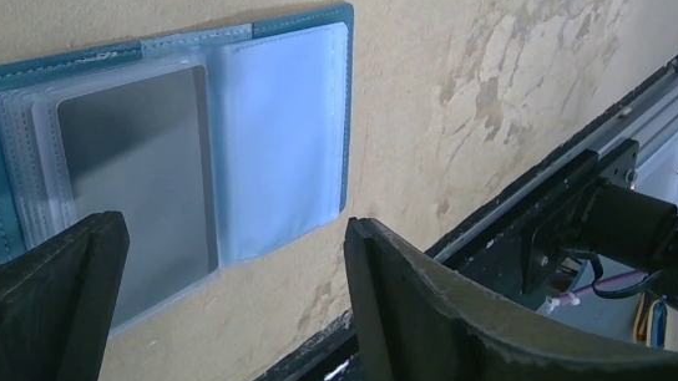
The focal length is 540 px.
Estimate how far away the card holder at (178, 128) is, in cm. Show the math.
Actual size ≈ 9.5 cm
Edge pixels: (128, 44), (173, 298)
Size in pixels = √((173 - 128)² + (298 - 44)²) = 258 px
Distance = focal length · actual size / size in pixels = 540 · 9.5 / 258 = 19.9 cm
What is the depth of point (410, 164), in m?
0.30
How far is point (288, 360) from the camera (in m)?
0.29
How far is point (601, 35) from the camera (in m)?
0.42
